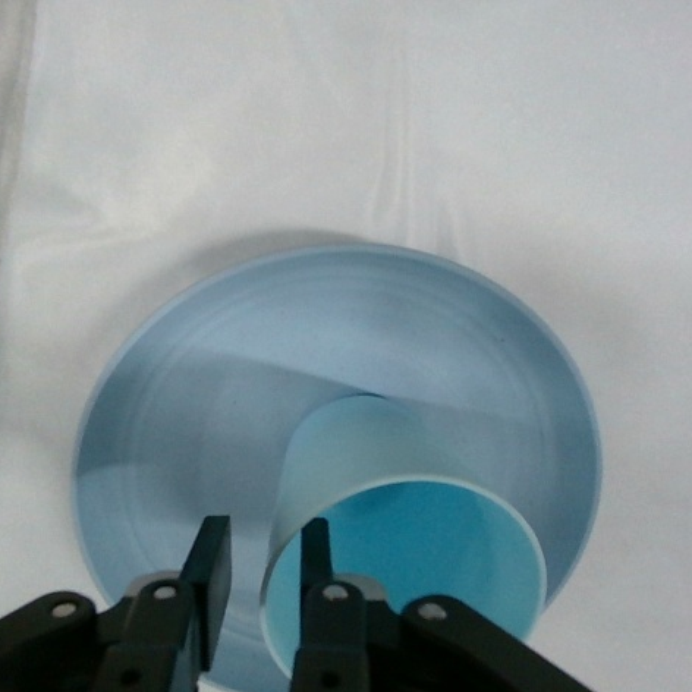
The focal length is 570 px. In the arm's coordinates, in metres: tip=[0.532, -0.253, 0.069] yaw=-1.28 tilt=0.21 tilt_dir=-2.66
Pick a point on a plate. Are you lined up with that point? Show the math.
Plate: pixel (194, 398)
Spot straight below the gripper: (263, 573)
Error right in the image ≈ -0.026 m
Error up in the image ≈ 0.032 m
Image right, in the arm's axes = (cos(yaw), sin(yaw)) = (cos(-1.28), sin(-1.28)) = (0.287, -0.958)
Image up, in the arm's axes = (-sin(yaw), cos(yaw)) = (0.958, 0.287)
Move = error right * image right + error up * image up = -0.026 * (0.287, -0.958) + 0.032 * (0.958, 0.287) = (0.023, 0.034) m
Goal = tip + move = (0.532, -0.253) + (0.023, 0.034) = (0.555, -0.219) m
Length of the move = sqrt(0.023^2 + 0.034^2) = 0.041 m
Lined up (within 0.02 m)? 0.041 >= 0.02, so no
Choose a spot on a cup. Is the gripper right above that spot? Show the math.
Cup: pixel (414, 541)
Spot straight below the gripper: (263, 573)
Error right in the image ≈ 0.053 m
Error up in the image ≈ -0.018 m (as if seen from straight overhead; perspective puts the point's pixel above the landing spot)
Image right, in the arm's axes = (cos(yaw), sin(yaw)) = (cos(-1.28), sin(-1.28)) = (0.287, -0.958)
Image up, in the arm's axes = (-sin(yaw), cos(yaw)) = (0.958, 0.287)
Move = error right * image right + error up * image up = 0.053 * (0.287, -0.958) + (-0.018) * (0.958, 0.287) = (-0.002, -0.056) m
Goal = tip + move = (0.532, -0.253) + (-0.002, -0.056) = (0.530, -0.309) m
Length of the move = sqrt((-0.002)^2 + (-0.056)^2) = 0.056 m
Lined up (within 0.02 m)? 0.056 >= 0.02, so no
